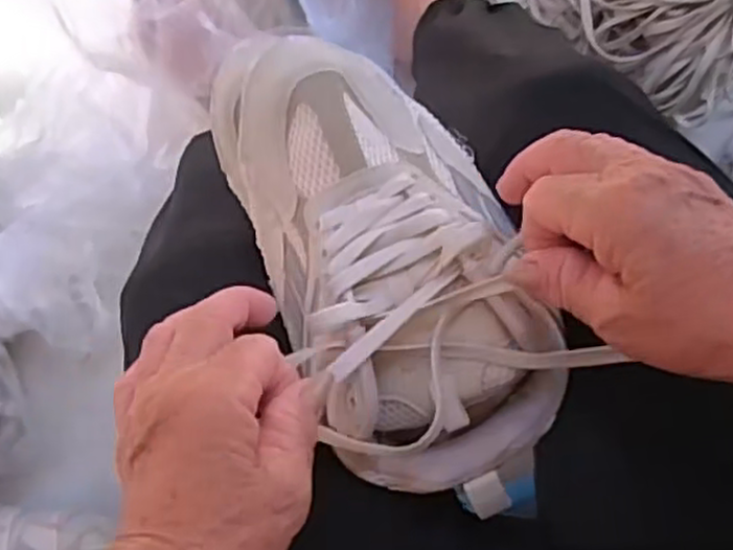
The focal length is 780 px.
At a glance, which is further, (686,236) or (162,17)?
(162,17)

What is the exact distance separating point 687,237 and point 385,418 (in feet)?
0.519

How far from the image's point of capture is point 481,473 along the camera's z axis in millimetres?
346

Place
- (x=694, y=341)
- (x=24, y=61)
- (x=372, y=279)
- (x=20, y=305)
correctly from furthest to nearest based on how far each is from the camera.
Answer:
(x=24, y=61) → (x=20, y=305) → (x=372, y=279) → (x=694, y=341)

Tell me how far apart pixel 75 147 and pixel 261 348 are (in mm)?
414

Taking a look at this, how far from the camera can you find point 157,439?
0.269 m

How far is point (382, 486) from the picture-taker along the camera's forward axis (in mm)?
372

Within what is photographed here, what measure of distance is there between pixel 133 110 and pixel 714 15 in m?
0.512

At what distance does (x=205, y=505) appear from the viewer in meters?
0.255

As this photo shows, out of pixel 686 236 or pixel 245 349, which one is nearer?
pixel 686 236

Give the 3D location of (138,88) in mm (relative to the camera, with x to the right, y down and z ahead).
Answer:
(-211, -173, 729)

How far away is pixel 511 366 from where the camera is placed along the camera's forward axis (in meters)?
0.334

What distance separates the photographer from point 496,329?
0.335 m

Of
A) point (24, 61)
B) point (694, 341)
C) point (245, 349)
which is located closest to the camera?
point (694, 341)

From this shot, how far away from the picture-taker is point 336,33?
708 millimetres

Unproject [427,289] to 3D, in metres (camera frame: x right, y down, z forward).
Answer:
(0.026, 0.006, 0.338)

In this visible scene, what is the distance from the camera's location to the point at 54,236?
2.490 feet

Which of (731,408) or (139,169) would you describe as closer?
(731,408)

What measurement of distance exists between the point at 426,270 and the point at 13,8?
773 mm

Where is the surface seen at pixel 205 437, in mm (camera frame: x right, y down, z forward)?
(-54, 54, 262)

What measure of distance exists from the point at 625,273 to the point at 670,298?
0.017 metres

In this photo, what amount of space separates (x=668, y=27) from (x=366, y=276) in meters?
0.472

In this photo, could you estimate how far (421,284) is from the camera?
1.120 feet
